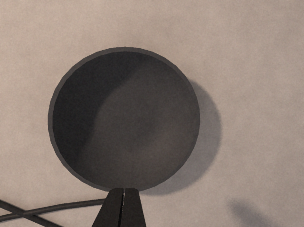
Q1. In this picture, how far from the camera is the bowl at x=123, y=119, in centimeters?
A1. 17.9 cm, roughly.

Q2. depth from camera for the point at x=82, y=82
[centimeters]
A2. 15.7 cm from the camera.

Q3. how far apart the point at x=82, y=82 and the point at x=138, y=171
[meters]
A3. About 0.083 m.

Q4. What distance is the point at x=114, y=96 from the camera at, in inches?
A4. Estimated at 6.8 in.

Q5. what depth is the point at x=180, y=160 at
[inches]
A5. I'd estimate 6.6 in.

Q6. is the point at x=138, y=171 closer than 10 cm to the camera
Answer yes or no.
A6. No

